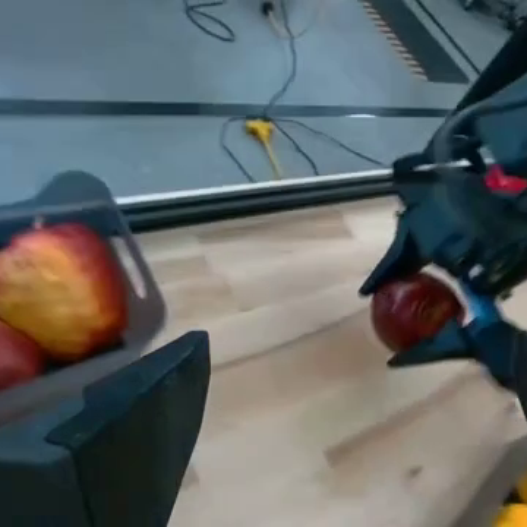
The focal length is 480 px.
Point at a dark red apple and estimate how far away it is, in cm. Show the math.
Pixel: (415, 305)
Opposite edges: (375, 327), (449, 290)
Size in the image = sqrt((449 - 375)**2 + (327 - 290)**2) = 83 px
Actual size ~ 6.8 cm
Distance = focal length * actual size / size in the image = 480 * 6.8 / 83 = 39.3 cm
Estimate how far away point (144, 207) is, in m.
0.408
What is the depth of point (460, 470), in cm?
41.3
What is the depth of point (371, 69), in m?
2.592
